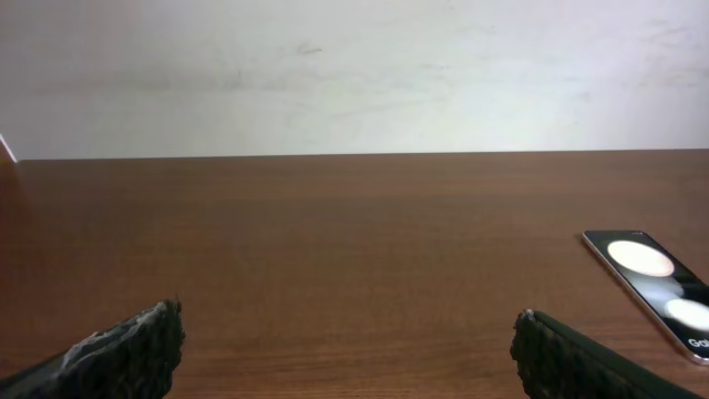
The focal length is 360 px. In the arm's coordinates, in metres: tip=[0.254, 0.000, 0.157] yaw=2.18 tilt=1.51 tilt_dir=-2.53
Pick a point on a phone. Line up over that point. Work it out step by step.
Phone: at (670, 293)
Where the gripper would land: below the picture
Offset right in the picture ≈ 0.293 m
Offset up in the picture ≈ 0.182 m
Picture right, in the arm's axes = (cos(yaw), sin(yaw)) = (cos(2.18), sin(2.18)) = (-0.572, 0.820)
Picture up, in the arm's axes = (-sin(yaw), cos(yaw)) = (-0.820, -0.572)
Move = offset right * picture right + offset up * picture up = 0.293 * (-0.572, 0.820) + 0.182 * (-0.820, -0.572) = (-0.317, 0.136) m
Target = tip + move = (0.254, 0.000) + (-0.317, 0.136) = (-0.063, 0.136) m
Distance to move = sqrt((-0.317)^2 + 0.136^2) = 0.345 m
Already lined up (within 0.02 m)? 0.345 >= 0.02, so no
